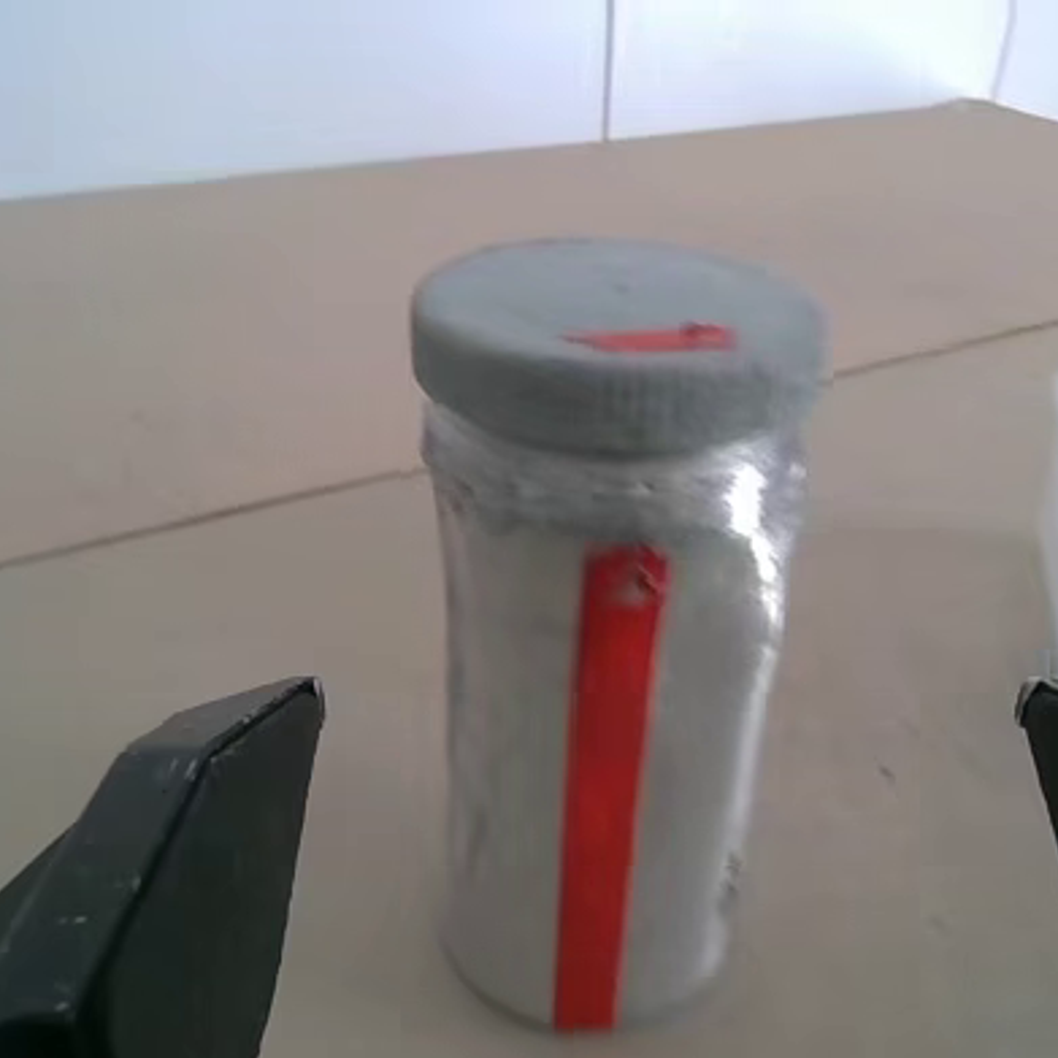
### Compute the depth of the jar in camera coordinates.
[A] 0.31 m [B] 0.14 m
B

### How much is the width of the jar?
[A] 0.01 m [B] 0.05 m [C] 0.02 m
B

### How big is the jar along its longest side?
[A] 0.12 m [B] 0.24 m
A

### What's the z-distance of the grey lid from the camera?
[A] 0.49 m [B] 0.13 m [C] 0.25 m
B

